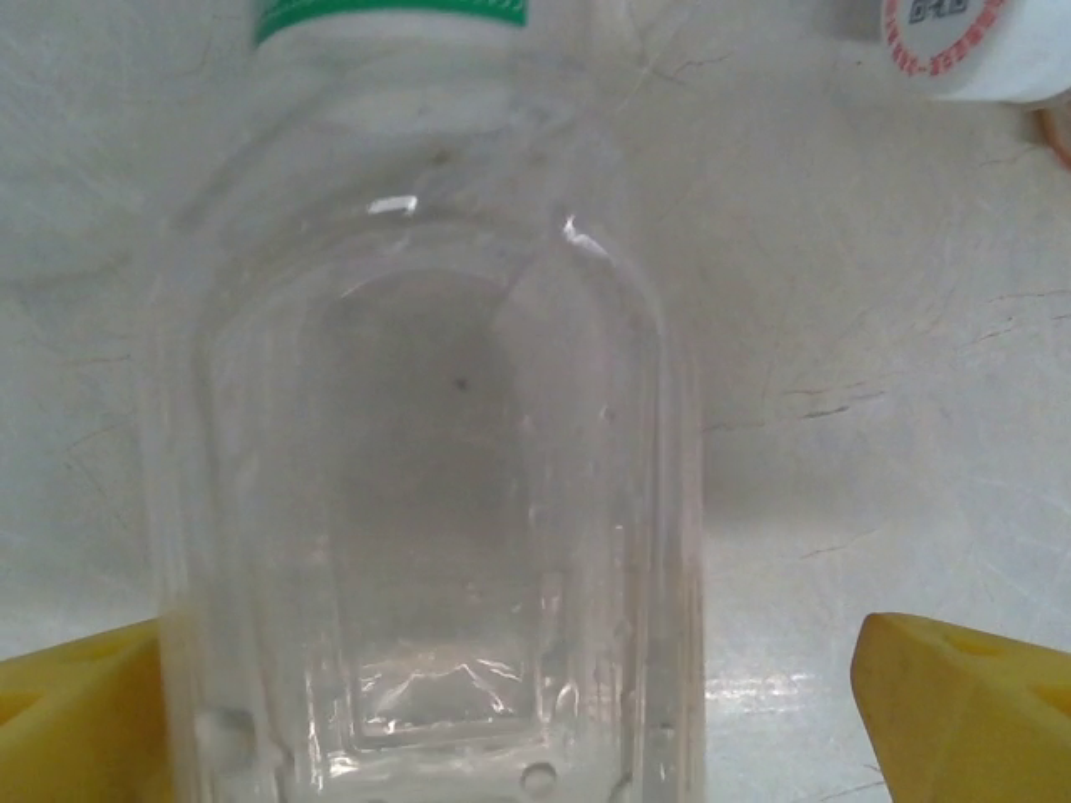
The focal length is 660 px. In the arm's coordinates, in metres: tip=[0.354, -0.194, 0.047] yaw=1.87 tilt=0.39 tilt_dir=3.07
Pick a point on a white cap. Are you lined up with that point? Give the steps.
White cap: pixel (958, 49)
Spot straight below the gripper: (508, 586)
Gap right in the image ≈ 0.055 m
Gap up in the image ≈ 0.080 m
Image right, in the arm's axes = (cos(yaw), sin(yaw)) = (cos(1.87), sin(1.87)) = (-0.295, 0.956)
Image up, in the arm's axes = (-sin(yaw), cos(yaw)) = (-0.956, -0.295)
Move = gap right * image right + gap up * image up = 0.055 * (-0.295, 0.956) + 0.080 * (-0.956, -0.295) = (-0.093, 0.029) m
Target = tip + move = (0.354, -0.194) + (-0.093, 0.029) = (0.261, -0.165) m
Length of the move = sqrt((-0.093)^2 + 0.029^2) = 0.097 m
Lined up (within 0.02 m)? 0.097 >= 0.02, so no
